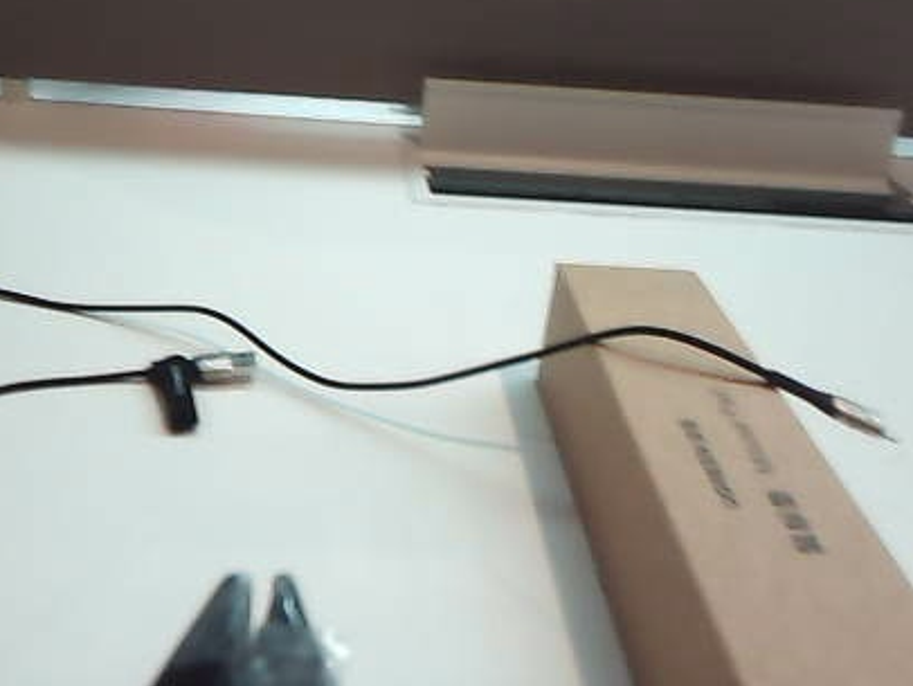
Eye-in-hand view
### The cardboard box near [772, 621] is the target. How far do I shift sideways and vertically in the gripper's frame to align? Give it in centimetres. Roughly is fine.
right 12cm and down 16cm

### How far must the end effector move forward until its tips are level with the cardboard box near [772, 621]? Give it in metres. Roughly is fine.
about 0.13m

